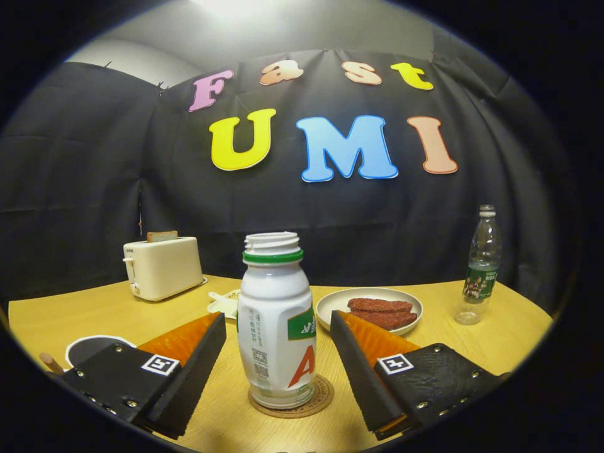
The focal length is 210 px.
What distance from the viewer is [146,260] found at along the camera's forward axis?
0.38 meters

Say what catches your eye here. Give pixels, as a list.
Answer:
- worktop [106,308]

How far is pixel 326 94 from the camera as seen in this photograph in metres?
0.65

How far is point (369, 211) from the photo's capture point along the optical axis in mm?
646

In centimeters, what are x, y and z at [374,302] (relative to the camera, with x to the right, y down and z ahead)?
(14.2, 16.2, 35.2)

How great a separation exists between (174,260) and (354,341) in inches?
19.59

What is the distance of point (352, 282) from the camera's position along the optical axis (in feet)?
2.16

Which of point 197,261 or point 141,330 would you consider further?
point 197,261

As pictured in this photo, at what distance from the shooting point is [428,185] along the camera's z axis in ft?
2.00

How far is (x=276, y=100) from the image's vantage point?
685 mm

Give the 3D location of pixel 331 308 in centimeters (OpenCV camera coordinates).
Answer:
(6.0, 18.1, 36.9)

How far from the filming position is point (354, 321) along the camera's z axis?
13.0 cm

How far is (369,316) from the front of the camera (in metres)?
0.30

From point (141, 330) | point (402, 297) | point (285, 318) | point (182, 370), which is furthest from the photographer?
point (402, 297)

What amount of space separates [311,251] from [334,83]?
781mm

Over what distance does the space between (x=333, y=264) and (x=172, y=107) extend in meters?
1.15

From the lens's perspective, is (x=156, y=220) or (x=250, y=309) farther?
(x=156, y=220)

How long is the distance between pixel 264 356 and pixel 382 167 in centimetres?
68.9
